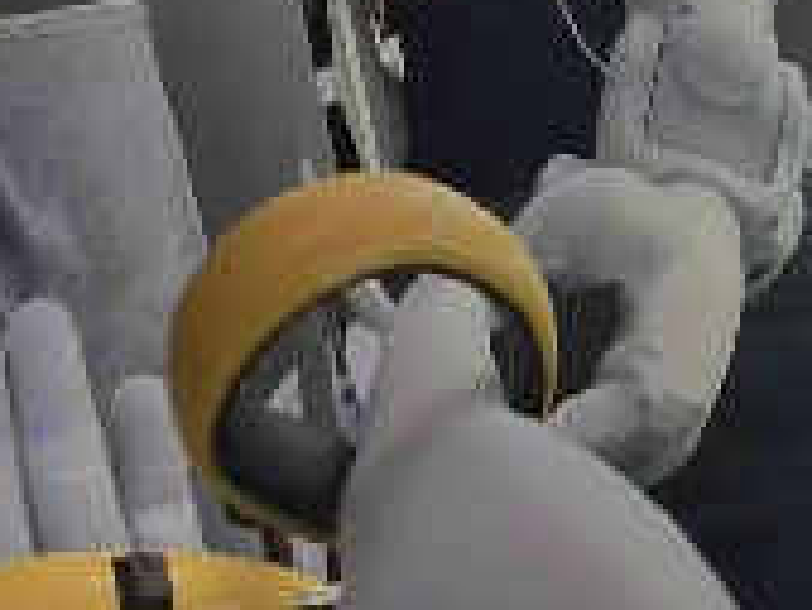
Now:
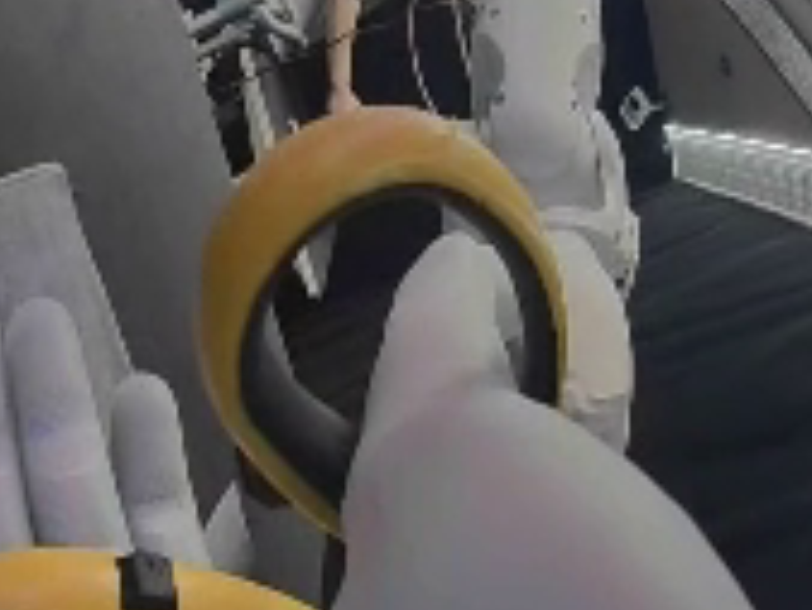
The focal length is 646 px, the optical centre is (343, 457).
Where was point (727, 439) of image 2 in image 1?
[791, 414]
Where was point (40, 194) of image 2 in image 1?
[119, 31]
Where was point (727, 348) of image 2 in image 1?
[799, 322]
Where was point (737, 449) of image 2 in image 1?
[800, 426]
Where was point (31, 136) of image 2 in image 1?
out of view
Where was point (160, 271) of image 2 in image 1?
[238, 136]
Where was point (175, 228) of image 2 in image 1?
[255, 96]
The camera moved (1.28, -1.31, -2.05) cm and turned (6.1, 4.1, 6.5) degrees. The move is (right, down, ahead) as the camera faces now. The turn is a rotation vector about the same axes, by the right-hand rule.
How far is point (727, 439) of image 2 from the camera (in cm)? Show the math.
In image 1: (791, 414)
Lens distortion: too large to triangulate
Estimated depth ≈ 120.3 cm
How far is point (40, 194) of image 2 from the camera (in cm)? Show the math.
In image 1: (119, 31)
Lens distortion: too large to triangulate
Estimated depth ≈ 30.9 cm
